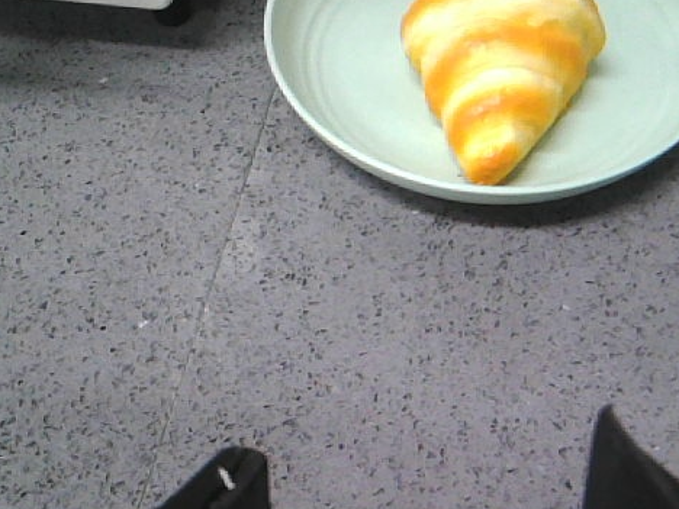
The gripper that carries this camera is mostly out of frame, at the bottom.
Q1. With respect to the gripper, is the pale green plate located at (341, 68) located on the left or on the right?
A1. Left.

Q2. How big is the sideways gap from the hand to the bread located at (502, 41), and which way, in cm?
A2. Right: 3 centimeters.

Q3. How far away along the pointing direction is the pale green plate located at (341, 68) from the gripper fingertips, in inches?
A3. 9 inches.

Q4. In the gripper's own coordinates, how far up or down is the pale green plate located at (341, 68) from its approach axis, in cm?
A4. Up: 5 centimeters.

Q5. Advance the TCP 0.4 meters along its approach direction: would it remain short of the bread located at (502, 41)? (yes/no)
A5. No.

